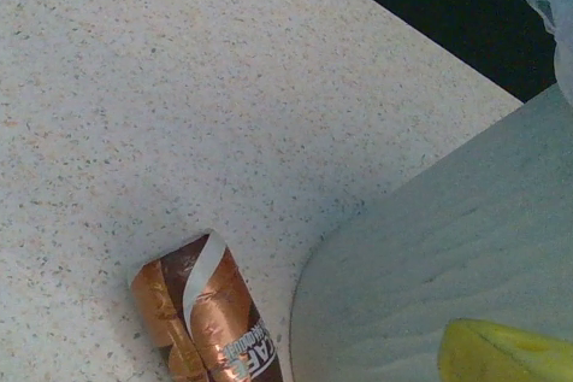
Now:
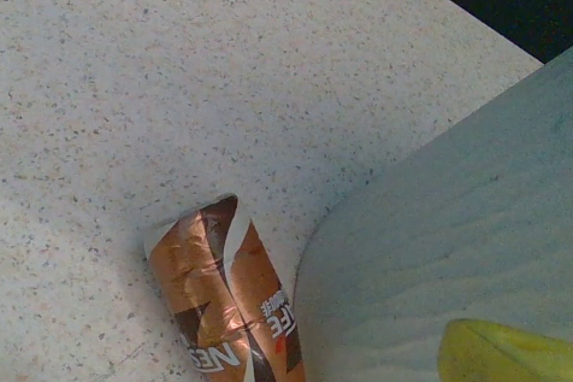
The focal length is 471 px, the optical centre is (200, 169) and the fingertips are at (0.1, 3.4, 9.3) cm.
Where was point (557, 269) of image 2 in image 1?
[533, 291]
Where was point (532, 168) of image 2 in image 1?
[505, 200]
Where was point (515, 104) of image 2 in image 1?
[489, 144]
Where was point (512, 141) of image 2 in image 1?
[487, 176]
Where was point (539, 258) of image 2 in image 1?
[514, 282]
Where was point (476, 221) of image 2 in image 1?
[456, 248]
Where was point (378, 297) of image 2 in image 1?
[369, 318]
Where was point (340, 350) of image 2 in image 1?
[335, 368]
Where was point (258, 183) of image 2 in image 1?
[257, 212]
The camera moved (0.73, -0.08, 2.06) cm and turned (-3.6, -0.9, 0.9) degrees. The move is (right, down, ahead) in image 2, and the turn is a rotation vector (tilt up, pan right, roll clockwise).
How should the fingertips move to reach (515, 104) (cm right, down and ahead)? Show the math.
Same point in image 1: (489, 144)
Lens distortion: small
Without the rotation = (489, 144) rotated by (3.6, 0.9, -0.9) degrees = (500, 109)
Shift in x = 500 - 515 = -15 px
Pixels from centre = 500 - 200 = 300 px
Depth = (focal length * move right - pixels from centre * move ahead) / shift = (471 * 0.73 - 300 * 2.06) / (-15) = (343.83 - 618) / (-15) = -274.17 / (-15) = 18.3 cm
Right of the camera ~ 12.4 cm
Down from the camera ~ -2.6 cm
From the fingertips = (right, down, depth) - fingertips = (12.4, -2.6, 18.3) - (0.1, 3.4, 9.3) = (12.3, -6.0, 9.0) cm
If I closed now, would that point be between the fingertips? no
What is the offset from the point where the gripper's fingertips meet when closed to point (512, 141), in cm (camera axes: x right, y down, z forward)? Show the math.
Same point in image 1: (487, 176)
Lens distortion: small
Without the rotation = (487, 176) rotated by (3.6, 0.9, -0.9) degrees = (497, 142)
Shift in x = 497 - 512 = -15 px
Pixels from centre = 497 - 200 = 297 px
Depth = (focal length * move right - pixels from centre * move ahead) / shift = (471 * 0.73 - 297 * 2.06) / (-15) = (343.83 - 611.82) / (-15) = -267.99 / (-15) = 17.9 cm
Right of the camera = (x - centre x) * depth / focal length = (512 - 200) * 17.9 / 471 = 11.9 cm
Down from the camera = (y - centre y) * depth / focal length = (141 - 169) * 17.9 / 471 = -1.1 cm
From the fingertips = (right, down, depth) - fingertips = (11.9, -1.1, 17.9) - (0.1, 3.4, 9.3) = (11.8, -4.5, 8.6) cm
If I closed now, would that point be between the fingertips? no
